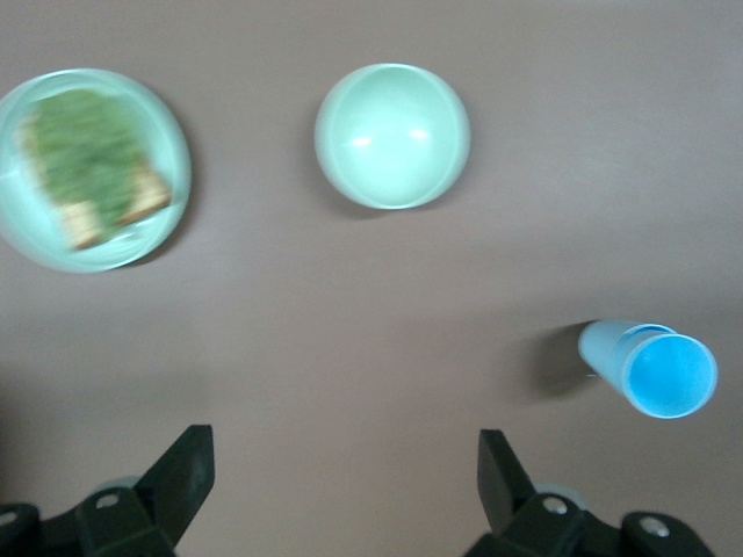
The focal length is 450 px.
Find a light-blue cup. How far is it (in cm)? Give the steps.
Pixel: (662, 368)
Opposite edges: (582, 332), (710, 396)
Size in the image = √((710 − 582)² + (396 − 332)²) = 143 px
Actual size ≈ 13.8 cm
Distance from the camera = focal length × actual size / size in the image = 450 × 13.8 / 143 = 43.4 cm
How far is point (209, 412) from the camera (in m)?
0.51
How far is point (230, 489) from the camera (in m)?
0.52
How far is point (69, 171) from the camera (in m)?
0.45
